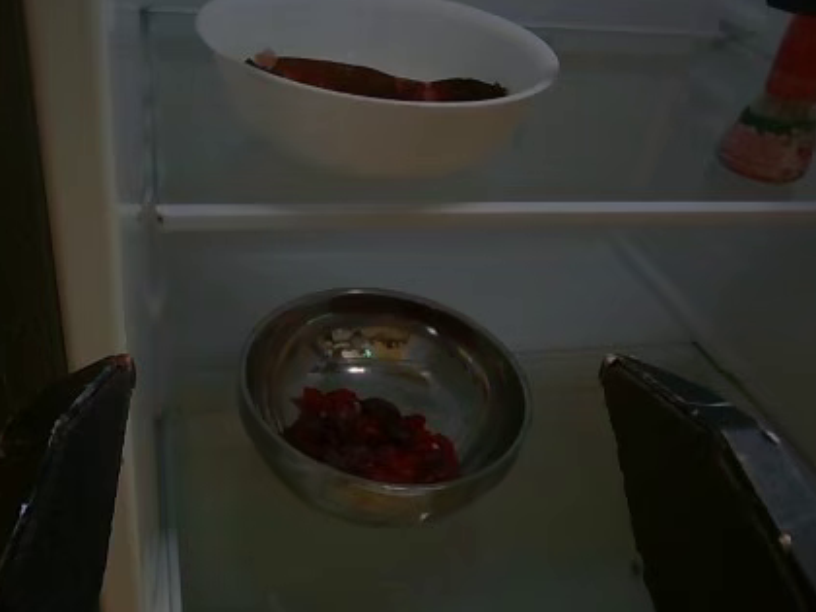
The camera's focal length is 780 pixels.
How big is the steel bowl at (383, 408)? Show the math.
Actual span: about 16.6 cm
Edges: (239, 408), (529, 408)
Apparent span = 529 - 239 = 290 px
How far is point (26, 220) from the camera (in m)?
0.149
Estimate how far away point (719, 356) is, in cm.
61.8
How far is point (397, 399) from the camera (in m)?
0.496
